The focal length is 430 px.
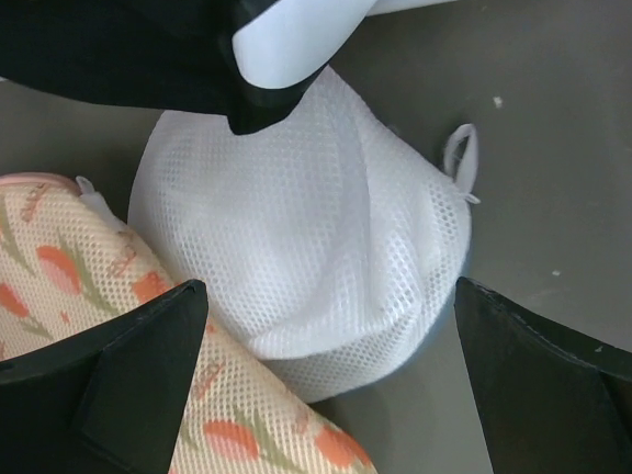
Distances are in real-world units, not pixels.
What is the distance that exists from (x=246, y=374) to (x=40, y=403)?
0.146 m

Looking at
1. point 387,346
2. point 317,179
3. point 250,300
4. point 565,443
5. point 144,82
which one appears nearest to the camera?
point 565,443

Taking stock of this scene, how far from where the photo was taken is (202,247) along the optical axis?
0.696ft

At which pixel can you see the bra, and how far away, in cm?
[68,289], 21.0 cm

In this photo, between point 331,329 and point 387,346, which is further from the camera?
point 387,346

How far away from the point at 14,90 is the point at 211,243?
176 mm

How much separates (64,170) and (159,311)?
207 millimetres

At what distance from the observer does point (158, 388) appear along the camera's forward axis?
11.0 cm

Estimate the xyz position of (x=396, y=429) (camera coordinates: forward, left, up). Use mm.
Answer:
(278, -53, -126)

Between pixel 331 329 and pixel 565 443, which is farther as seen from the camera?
pixel 331 329

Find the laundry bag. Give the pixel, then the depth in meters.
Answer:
(309,245), 0.196 meters

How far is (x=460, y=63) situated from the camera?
0.236 meters

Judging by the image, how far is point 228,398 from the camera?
206 millimetres

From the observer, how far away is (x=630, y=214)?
0.785 feet

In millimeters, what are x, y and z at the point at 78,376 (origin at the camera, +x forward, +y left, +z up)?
(76, 42, -25)

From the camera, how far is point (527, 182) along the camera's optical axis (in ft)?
0.797

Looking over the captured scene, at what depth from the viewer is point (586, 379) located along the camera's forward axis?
71 mm

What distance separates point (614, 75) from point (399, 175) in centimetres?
13.8

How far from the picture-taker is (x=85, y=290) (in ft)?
0.671
